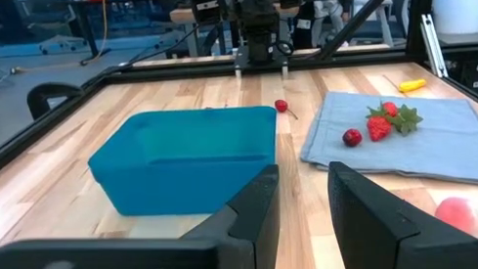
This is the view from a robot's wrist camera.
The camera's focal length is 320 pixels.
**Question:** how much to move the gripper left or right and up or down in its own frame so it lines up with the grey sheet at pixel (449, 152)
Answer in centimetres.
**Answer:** Move the gripper 21.0 centimetres to the right and 11.6 centimetres down.

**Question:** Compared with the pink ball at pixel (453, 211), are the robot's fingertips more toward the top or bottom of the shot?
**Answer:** The robot's fingertips are closer to the top edge than the pink ball at pixel (453, 211).

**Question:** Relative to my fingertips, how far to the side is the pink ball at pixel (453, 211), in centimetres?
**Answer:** It comes to 15.2 centimetres to the right.

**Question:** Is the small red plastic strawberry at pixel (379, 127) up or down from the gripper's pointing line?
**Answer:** Go down.

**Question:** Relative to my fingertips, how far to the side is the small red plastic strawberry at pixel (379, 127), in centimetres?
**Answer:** It comes to 13.6 centimetres to the right.

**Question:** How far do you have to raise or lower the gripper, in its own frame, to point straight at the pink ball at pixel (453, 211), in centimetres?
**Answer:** The gripper's vertical error to the pink ball at pixel (453, 211), expressed in its own frame, is 11.8 centimetres down.

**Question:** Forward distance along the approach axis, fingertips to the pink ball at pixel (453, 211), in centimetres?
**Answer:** About 14.3 centimetres.

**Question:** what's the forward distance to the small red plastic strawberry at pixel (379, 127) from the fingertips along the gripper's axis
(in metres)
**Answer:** That'd be 0.312 metres.

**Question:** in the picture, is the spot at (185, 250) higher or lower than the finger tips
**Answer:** In the picture, the spot at (185, 250) appears lower than the finger tips.

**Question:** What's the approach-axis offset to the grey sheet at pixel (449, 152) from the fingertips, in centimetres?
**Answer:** That'd be 26.3 centimetres.

